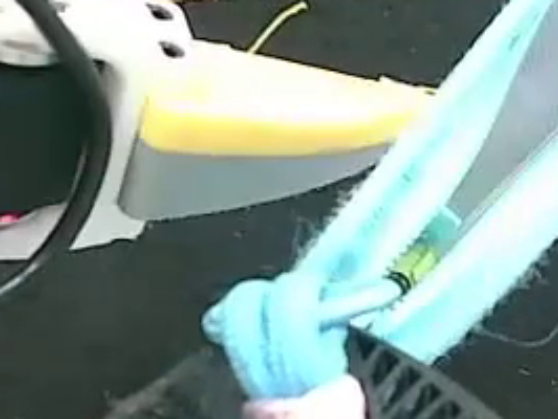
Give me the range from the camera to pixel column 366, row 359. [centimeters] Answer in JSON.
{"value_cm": 12.4}
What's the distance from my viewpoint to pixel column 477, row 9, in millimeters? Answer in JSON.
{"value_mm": 421}
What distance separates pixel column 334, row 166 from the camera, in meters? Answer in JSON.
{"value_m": 0.170}
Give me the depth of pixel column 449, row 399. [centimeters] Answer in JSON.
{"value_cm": 11.1}
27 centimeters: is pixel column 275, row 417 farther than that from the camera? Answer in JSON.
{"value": false}
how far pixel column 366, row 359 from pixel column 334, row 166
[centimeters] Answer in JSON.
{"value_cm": 5.4}
